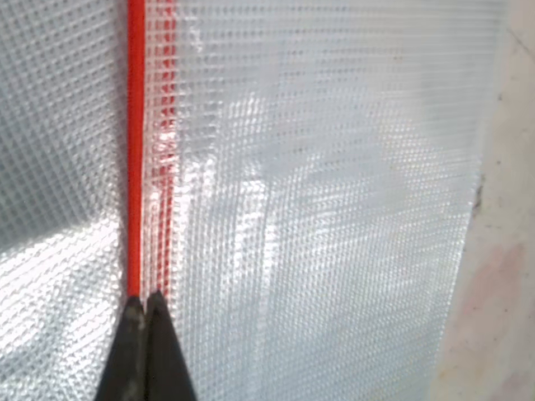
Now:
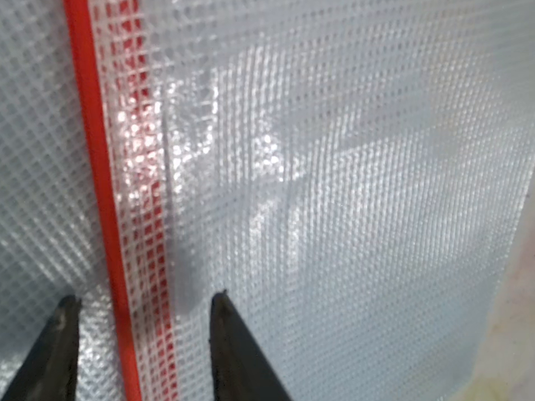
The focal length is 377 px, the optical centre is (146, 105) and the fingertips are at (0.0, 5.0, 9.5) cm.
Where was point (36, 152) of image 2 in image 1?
[90, 146]
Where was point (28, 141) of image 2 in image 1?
[85, 136]
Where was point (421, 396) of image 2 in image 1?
out of view
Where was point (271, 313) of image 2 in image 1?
[246, 313]
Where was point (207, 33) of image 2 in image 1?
[218, 76]
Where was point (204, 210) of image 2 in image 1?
[201, 212]
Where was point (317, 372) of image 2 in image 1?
[281, 379]
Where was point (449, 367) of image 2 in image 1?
out of view
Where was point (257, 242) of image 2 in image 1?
[240, 247]
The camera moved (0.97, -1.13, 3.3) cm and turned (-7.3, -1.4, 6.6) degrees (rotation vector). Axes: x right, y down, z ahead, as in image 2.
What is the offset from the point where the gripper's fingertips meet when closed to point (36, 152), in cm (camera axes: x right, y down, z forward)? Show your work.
In image 1: (90, 146)
Lens distortion: small
With the camera's turn undone = (90, 146) rotated by (7.3, 1.4, -6.6) degrees = (102, 103)
Disparity in x = 102 - 36 = 66 px
Pixels from centre = 102 - 146 = -44 px
Depth = (focal length × move right - pixels from centre × move ahead) / disparity = (377 × 0.97 - (-44) × 3.3) / 66 = (365.69 - (-145.2)) / 66 = 510.89 / 66 = 7.7 cm
Right of the camera = (x - centre x) × depth / focal length = (36 - 146) × 7.7 / 377 = -2.2 cm
Down from the camera = (y - centre y) × depth / focal length = (152 - 105) × 7.7 / 377 = 1.0 cm
Offset = (right, down, depth) - fingertips = (-2.2, 1.0, 7.7) - (0.0, 5.0, 9.5) = (-2.2, -4.0, -1.8) cm
Between the fingers? no
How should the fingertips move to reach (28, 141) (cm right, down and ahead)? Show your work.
In image 1: (85, 136)
Lens distortion: small
With the camera's turn undone = (85, 136) rotated by (7.3, 1.4, -6.6) degrees = (96, 94)
Disparity in x = 96 - 28 = 68 px
Pixels from centre = 96 - 146 = -50 px
Depth = (focal length × move right - pixels from centre × move ahead) / disparity = (377 × 0.97 - (-50) × 3.3) / 68 = (365.69 - (-165)) / 68 = 530.69 / 68 = 7.8 cm
Right of the camera = (x - centre x) × depth / focal length = (28 - 146) × 7.8 / 377 = -2.4 cm
Down from the camera = (y - centre y) × depth / focal length = (141 - 105) × 7.8 / 377 = 0.7 cm
Offset = (right, down, depth) - fingertips = (-2.4, 0.7, 7.8) - (0.0, 5.0, 9.5) = (-2.4, -4.3, -1.7) cm
Between the fingers? no
